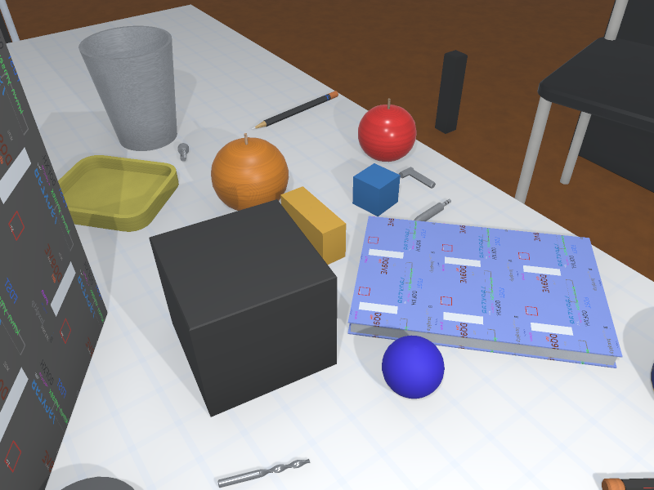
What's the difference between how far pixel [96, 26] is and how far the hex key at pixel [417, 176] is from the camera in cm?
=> approx. 34.3 centimeters
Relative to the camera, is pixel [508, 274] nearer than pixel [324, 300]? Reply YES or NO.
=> NO
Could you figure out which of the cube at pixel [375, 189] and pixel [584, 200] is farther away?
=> pixel [584, 200]
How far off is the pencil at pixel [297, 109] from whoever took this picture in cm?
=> approx. 66.5 centimeters
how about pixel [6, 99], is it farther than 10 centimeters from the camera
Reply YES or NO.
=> YES
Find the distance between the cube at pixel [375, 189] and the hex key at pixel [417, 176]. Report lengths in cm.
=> approx. 7.6 centimeters
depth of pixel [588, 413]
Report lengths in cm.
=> approx. 35.9 centimeters
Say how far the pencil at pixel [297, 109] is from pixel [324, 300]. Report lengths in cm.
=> approx. 37.7 centimeters
